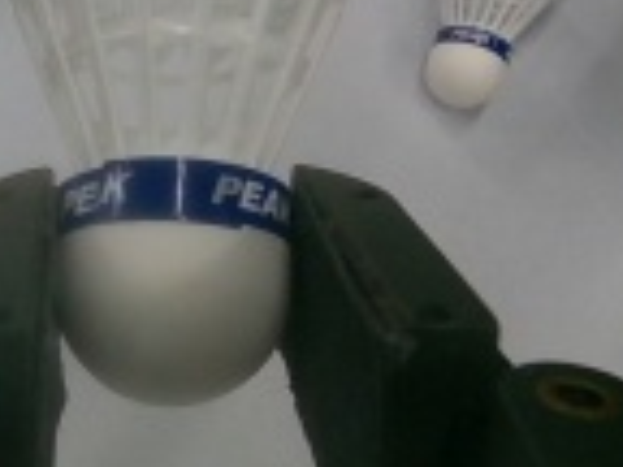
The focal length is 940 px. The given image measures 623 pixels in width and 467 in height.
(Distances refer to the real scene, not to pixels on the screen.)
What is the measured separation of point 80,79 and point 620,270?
11.62 inches

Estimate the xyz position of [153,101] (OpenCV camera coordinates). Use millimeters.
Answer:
(-15, -13, 89)

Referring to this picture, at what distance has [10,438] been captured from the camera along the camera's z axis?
0.240 feet

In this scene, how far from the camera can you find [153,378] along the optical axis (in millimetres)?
92

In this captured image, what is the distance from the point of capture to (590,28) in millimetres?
394

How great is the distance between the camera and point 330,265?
9.1cm

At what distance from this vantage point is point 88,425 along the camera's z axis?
0.26 metres

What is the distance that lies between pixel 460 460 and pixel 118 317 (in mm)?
32

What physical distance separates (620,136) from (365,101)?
10.2 cm

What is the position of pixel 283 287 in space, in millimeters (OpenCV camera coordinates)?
(-3, 5, 97)

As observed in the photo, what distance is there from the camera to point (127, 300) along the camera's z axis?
0.09 metres

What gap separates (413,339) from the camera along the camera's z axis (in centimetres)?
7.8

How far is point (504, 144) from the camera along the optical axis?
0.36 metres

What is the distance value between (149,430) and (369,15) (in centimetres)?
17.4

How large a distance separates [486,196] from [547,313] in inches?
1.70

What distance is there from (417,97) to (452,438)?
0.904ft

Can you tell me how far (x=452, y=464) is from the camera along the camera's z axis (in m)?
0.08

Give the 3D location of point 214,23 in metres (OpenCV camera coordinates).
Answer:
(-0.009, -0.020, 0.088)
